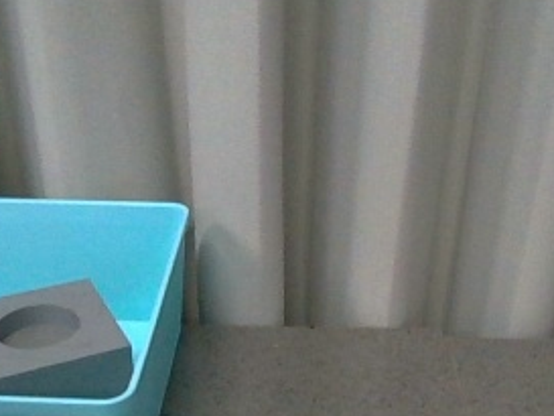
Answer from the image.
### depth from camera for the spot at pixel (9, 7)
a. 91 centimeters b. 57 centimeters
b

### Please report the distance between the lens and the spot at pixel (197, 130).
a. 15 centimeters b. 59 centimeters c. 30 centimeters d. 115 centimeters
b

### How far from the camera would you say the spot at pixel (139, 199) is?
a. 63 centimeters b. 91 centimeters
a

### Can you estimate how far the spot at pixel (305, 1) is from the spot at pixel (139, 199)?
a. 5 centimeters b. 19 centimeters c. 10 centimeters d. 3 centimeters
b

